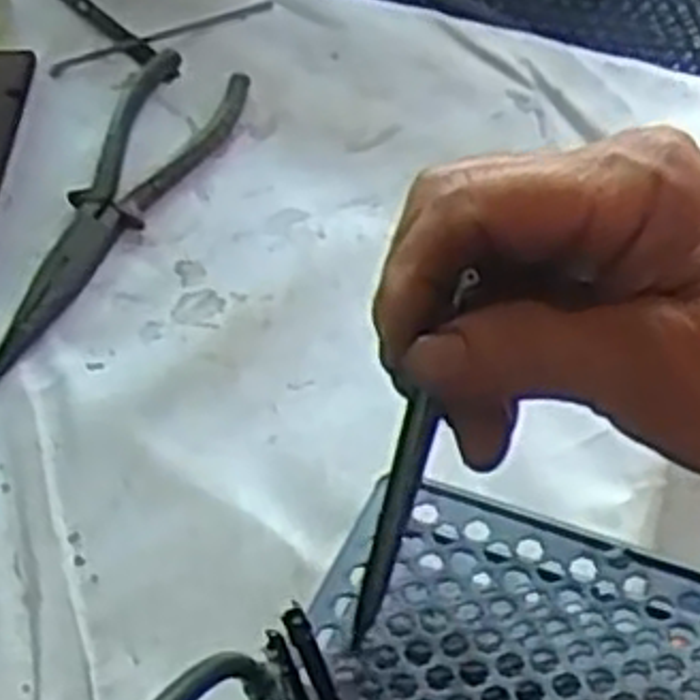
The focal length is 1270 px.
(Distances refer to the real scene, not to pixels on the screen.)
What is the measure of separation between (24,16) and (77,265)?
165mm

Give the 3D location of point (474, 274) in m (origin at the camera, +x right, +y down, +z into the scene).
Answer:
(0.028, -0.017, 0.289)

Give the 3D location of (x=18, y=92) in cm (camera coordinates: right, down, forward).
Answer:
(-15.3, -11.7, 61.9)

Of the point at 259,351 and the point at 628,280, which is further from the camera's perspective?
the point at 259,351

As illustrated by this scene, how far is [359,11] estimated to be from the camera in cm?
64.4

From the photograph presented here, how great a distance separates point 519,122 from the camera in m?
0.597

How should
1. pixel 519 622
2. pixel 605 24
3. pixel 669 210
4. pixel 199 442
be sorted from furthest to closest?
pixel 605 24 > pixel 199 442 > pixel 519 622 > pixel 669 210

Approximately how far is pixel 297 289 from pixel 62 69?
0.183 metres

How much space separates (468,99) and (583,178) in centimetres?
33.8

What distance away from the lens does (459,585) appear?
15.14 inches

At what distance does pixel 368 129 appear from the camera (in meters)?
0.605

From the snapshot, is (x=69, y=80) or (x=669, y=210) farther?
(x=69, y=80)

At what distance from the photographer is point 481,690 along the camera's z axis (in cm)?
36.1

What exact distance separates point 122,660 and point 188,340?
143 millimetres

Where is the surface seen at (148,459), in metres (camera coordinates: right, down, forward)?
(-0.080, 0.044, 0.511)

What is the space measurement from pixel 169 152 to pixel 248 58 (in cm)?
6.3

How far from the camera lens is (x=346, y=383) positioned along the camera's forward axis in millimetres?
522

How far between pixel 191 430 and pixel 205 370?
0.028 metres

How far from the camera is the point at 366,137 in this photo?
1.980 ft

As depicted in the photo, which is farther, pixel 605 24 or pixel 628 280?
pixel 605 24

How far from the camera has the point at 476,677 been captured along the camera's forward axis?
0.364 metres

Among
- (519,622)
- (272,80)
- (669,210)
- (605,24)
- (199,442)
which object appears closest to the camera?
(669,210)

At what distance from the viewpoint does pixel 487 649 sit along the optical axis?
370 millimetres
